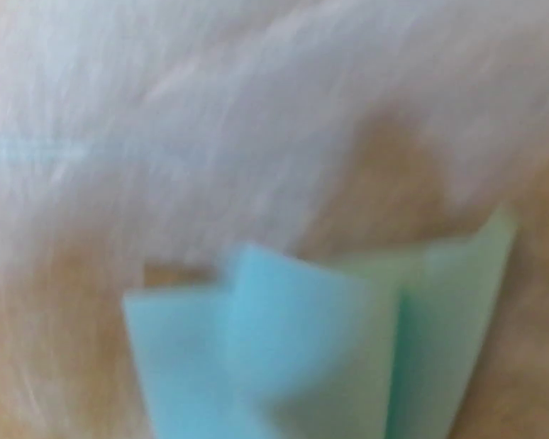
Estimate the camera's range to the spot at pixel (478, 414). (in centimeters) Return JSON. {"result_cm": 7}
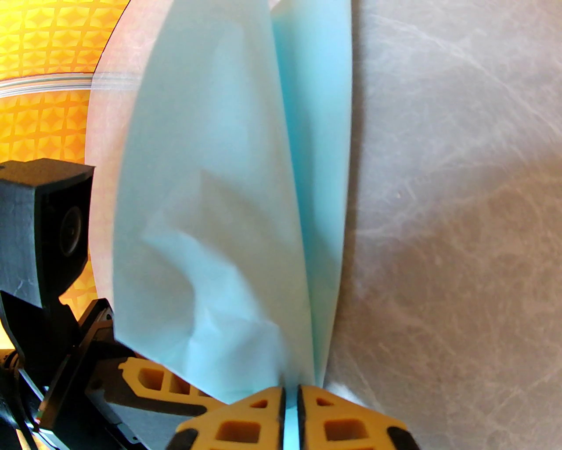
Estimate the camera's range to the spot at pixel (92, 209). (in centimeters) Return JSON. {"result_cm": 44}
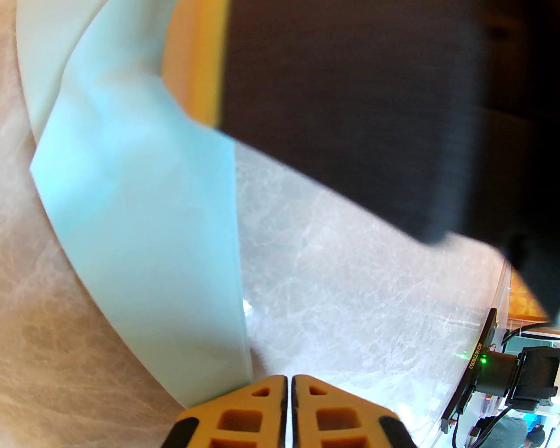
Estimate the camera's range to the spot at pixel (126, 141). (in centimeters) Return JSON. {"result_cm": 6}
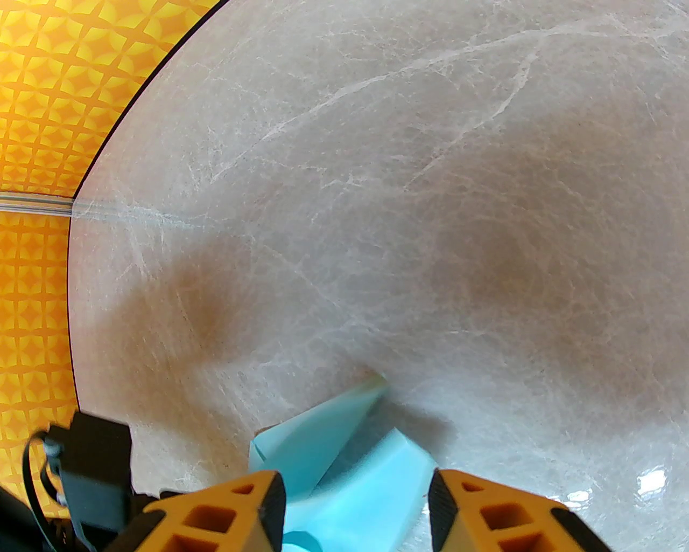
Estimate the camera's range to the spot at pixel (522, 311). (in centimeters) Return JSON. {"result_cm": 13}
